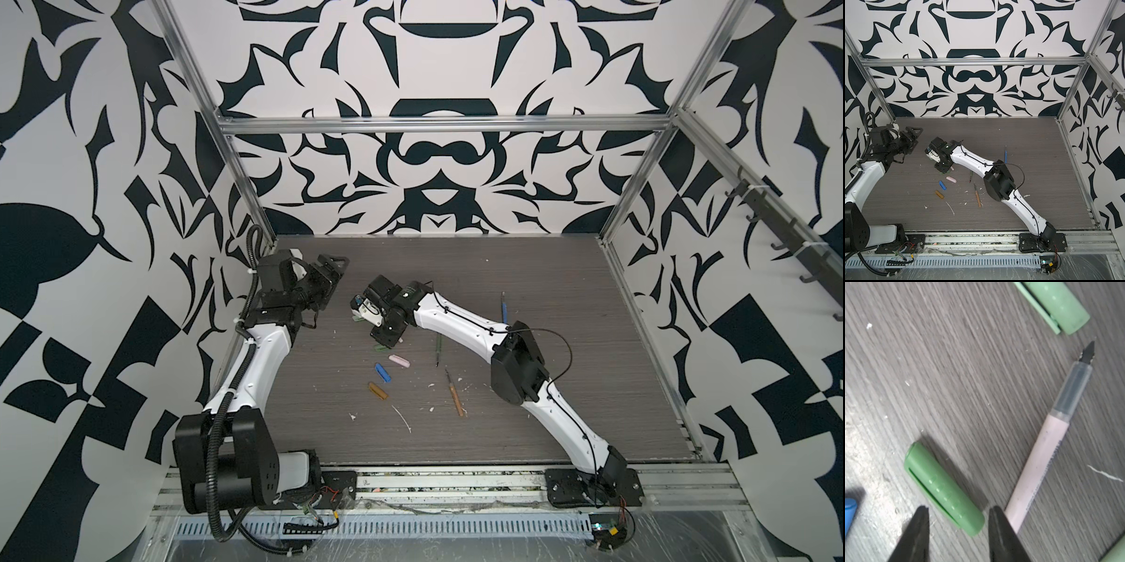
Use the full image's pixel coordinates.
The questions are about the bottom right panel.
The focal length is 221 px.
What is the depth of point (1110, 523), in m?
0.134
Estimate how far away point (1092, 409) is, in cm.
12.9
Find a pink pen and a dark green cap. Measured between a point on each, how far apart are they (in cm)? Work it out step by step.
Pink pen: at (1044, 454), depth ≈ 12.0 cm
Dark green cap: at (944, 488), depth ≈ 12.1 cm
Gap in the image plane ≈ 5.7 cm
Depth gap = 12.1 - 12.0 = 0.1 cm
Distance = sqrt(gap in the image plane^2 + depth gap^2) = sqrt(5.7^2 + 0.1^2) = 5.7 cm
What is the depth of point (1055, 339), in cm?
12.5
